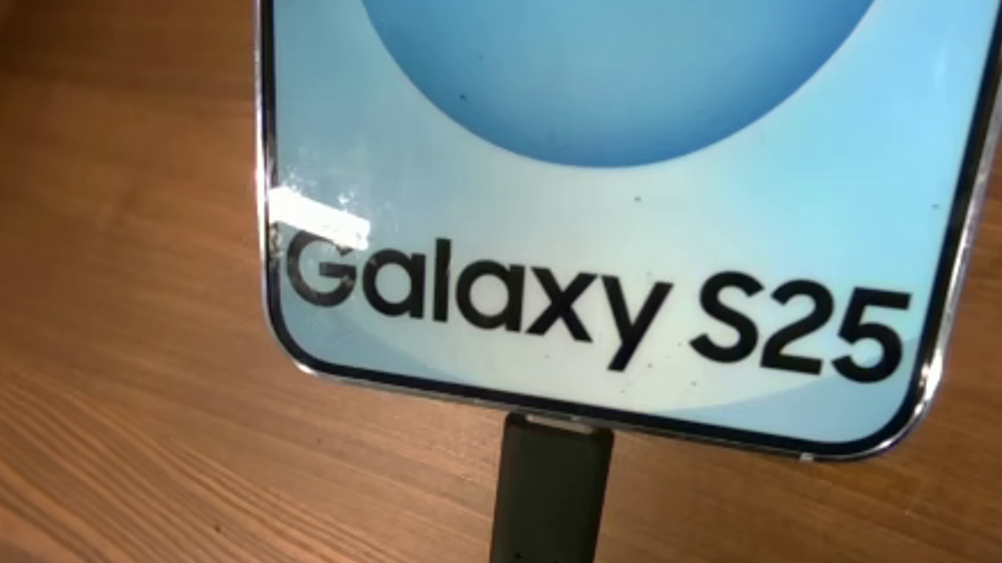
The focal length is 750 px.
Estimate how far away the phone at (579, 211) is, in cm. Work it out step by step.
Physical size ≈ 6.5 cm
Edge pixels: (263, 211), (977, 211)
Apparent size = 977 - 263 = 714 px
Distance = focal length * physical size / apparent size = 750 * 6.5 / 714 = 6.8 cm
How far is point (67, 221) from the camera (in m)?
0.589
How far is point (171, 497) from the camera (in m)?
0.473
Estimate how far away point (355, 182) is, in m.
0.072
